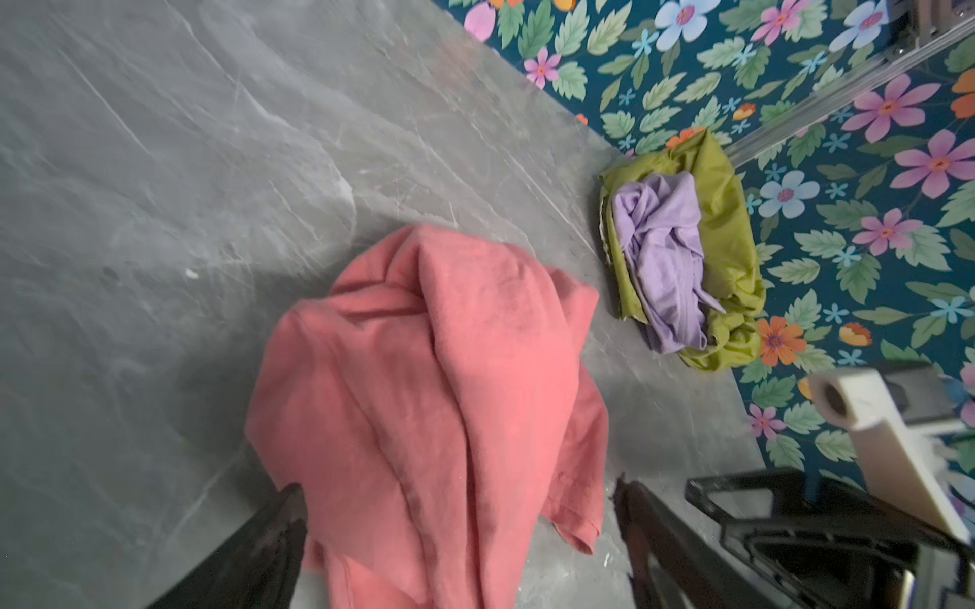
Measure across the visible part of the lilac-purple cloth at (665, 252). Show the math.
Actual size ≈ 22.3 cm
Endpoints: (648, 175), (687, 345)
Size in pixels = sqrt((687 - 648)^2 + (345 - 175)^2) = 174 px
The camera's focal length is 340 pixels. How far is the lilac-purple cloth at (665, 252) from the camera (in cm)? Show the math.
Distance = focal length * actual size / size in pixels = 340 * 22.3 / 174 = 43.6 cm
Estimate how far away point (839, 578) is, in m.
0.207
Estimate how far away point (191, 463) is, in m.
0.156
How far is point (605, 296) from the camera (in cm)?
43.9
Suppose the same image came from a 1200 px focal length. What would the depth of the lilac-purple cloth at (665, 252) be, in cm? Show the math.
Distance = focal length * actual size / size in pixels = 1200 * 22.3 / 174 = 153.8 cm
